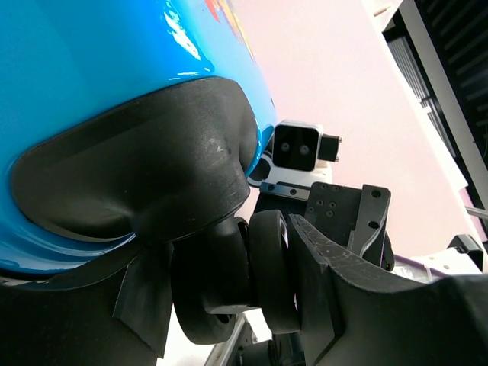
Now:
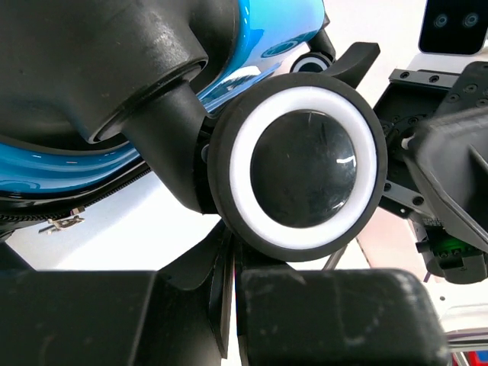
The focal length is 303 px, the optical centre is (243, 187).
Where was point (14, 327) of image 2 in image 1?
on the gripper
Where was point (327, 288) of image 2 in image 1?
on the gripper
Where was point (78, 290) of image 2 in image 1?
on the gripper
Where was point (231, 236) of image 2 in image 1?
on the gripper
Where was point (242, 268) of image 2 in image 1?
on the gripper
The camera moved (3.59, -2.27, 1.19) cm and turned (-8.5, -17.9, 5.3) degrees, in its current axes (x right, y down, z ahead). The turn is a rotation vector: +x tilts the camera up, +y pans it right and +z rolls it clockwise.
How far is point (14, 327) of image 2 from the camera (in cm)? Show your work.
Match in image 1: it moves with the camera, so can't triangulate
Depth ≈ 3.2 cm
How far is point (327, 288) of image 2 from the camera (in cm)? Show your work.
Match in image 1: it moves with the camera, so can't triangulate
Depth ≈ 3.4 cm
